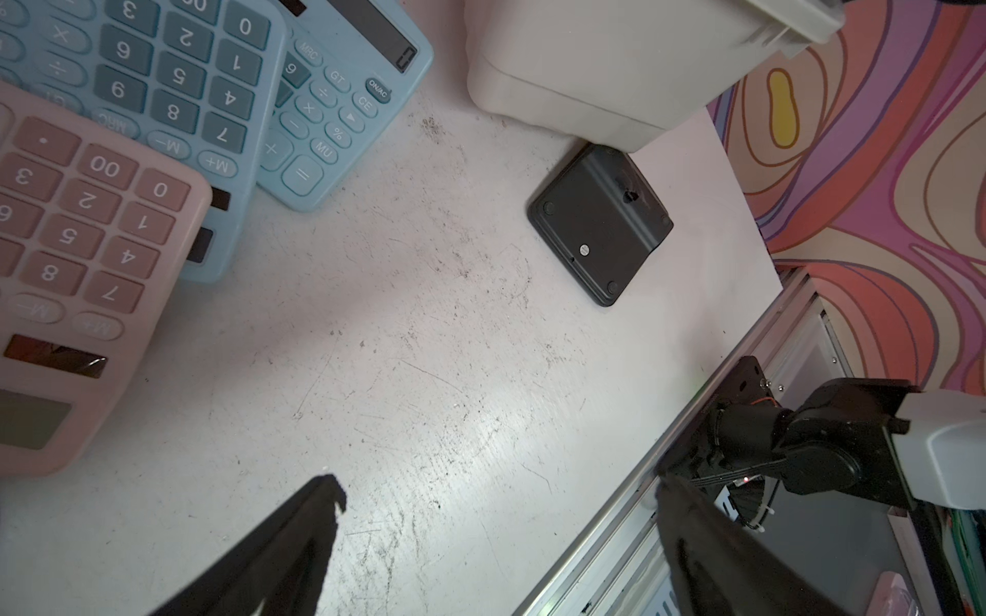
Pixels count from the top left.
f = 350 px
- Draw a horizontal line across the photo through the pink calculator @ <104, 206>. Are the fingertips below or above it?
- below
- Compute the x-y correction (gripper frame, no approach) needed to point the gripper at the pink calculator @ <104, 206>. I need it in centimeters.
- left: 18.1 cm / up: 5.3 cm
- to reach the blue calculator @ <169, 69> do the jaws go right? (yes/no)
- no
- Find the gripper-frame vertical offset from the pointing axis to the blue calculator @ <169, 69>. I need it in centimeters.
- up: 10.7 cm
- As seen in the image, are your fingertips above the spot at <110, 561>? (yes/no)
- yes
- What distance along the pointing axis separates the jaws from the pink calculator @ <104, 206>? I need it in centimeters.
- 10.0 cm
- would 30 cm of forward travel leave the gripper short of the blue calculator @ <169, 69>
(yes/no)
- no
